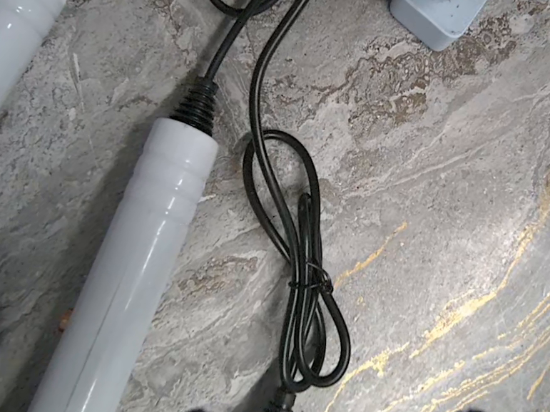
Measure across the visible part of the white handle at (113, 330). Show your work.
Real span ≈ 3.2 cm
Opposite edges: (72, 313), (142, 343)
Span in pixels = √((142 - 72)² + (343 - 313)²) = 76 px
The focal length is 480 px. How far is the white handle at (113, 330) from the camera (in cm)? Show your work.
Depth = focal length · real span / span in pixels = 480 · 3.2 / 76 = 20.2 cm
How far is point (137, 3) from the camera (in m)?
0.26
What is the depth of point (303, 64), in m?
0.27
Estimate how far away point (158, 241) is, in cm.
21.7
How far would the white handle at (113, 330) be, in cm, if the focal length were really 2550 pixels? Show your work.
Depth = focal length · real span / span in pixels = 2550 · 3.2 / 76 = 107.4 cm
